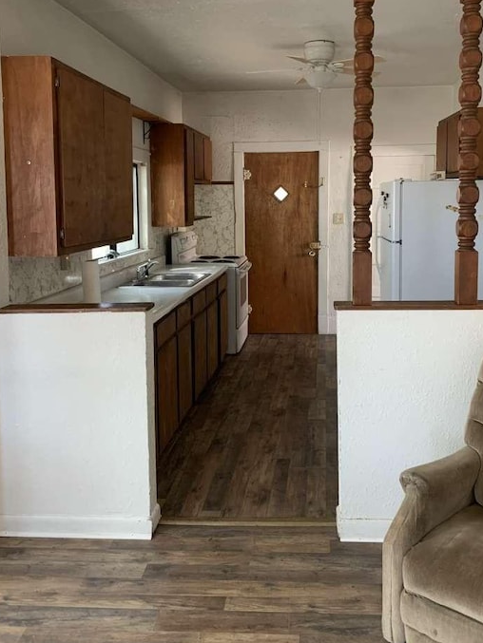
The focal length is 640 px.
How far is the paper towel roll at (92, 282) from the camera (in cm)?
345.1
